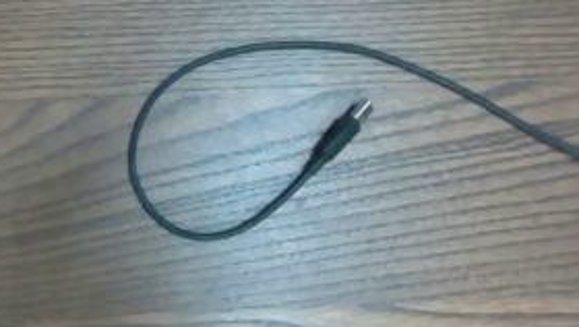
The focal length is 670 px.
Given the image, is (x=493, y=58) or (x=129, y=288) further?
(x=493, y=58)

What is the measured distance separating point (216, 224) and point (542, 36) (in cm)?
21.4

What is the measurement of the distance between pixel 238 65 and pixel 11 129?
0.429ft

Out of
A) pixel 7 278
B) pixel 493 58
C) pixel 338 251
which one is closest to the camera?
pixel 7 278

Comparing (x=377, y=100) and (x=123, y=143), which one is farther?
(x=377, y=100)

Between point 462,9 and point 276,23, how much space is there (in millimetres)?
106

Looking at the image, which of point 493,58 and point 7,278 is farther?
point 493,58

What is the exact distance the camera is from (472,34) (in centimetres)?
40.6

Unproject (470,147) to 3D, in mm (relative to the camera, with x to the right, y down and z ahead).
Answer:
(98, -8, 401)

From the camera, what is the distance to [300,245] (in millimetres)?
378

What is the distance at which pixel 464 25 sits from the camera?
0.41m

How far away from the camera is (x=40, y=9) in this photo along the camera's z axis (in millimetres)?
356

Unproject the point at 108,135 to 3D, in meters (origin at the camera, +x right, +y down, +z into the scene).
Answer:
(-0.099, -0.015, 0.360)

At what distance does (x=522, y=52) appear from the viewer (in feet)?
1.35

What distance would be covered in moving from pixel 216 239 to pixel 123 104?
9.0 centimetres

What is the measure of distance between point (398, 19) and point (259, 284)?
0.17 meters

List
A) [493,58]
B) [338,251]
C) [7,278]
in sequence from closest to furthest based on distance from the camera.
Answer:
[7,278]
[338,251]
[493,58]

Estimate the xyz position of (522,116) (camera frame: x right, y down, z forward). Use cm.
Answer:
(12.7, -2.6, 40.8)

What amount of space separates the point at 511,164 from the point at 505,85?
44 millimetres

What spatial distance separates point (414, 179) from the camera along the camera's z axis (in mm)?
393

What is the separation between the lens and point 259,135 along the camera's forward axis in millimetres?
377

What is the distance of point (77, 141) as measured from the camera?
0.36m

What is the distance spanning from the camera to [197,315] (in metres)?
0.36
